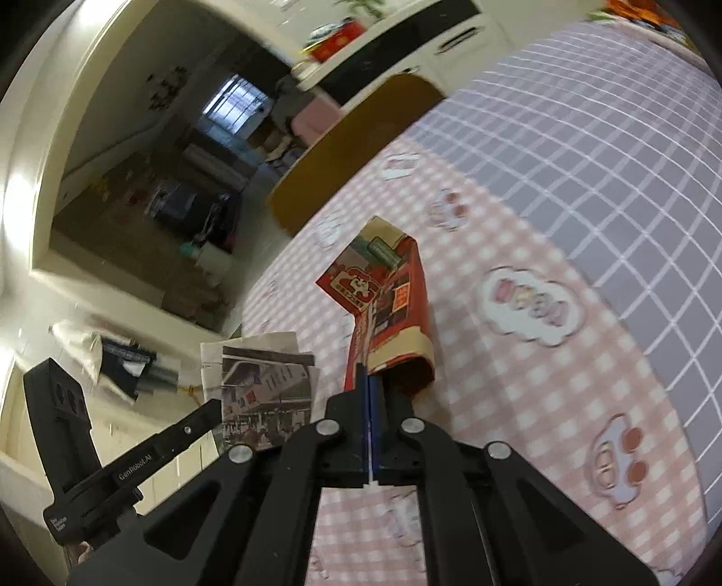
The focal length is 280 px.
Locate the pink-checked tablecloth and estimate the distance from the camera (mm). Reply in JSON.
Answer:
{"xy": [519, 406], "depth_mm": 174}

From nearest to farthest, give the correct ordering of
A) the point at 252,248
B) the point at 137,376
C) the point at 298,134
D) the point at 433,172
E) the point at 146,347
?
the point at 433,172 → the point at 137,376 → the point at 146,347 → the point at 298,134 → the point at 252,248

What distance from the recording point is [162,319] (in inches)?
76.28

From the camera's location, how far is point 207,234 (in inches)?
137.75

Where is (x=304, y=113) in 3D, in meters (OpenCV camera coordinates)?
(-0.600, -1.891, 2.268)

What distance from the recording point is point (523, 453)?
0.512 ft

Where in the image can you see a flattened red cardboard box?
[388,298]

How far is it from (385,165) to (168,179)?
5297mm

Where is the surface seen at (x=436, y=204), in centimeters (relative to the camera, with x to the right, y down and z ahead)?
(8.8, -11.9, 31.6)

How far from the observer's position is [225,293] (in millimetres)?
2902

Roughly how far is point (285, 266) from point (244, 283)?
2.480 metres

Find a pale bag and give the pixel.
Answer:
[113,361]

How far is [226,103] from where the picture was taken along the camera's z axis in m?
4.028

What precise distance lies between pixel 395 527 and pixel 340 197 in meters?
0.491

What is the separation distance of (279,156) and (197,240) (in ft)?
5.371

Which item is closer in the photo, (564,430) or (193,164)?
(564,430)

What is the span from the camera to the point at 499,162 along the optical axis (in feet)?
0.895

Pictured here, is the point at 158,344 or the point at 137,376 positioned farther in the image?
the point at 158,344

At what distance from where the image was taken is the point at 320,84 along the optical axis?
82.1cm

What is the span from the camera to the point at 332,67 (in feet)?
2.549
